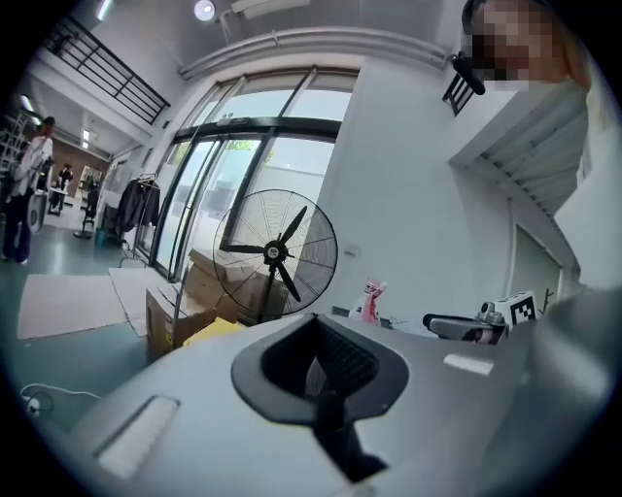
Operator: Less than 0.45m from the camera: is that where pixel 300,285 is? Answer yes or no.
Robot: No.
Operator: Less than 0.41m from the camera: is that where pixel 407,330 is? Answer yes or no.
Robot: No.
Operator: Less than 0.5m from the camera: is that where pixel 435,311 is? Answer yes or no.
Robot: No.
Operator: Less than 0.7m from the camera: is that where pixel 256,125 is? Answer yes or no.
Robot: No.
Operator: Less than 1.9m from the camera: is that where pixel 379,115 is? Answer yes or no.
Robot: Yes.
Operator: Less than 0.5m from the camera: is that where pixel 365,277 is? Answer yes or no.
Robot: No.
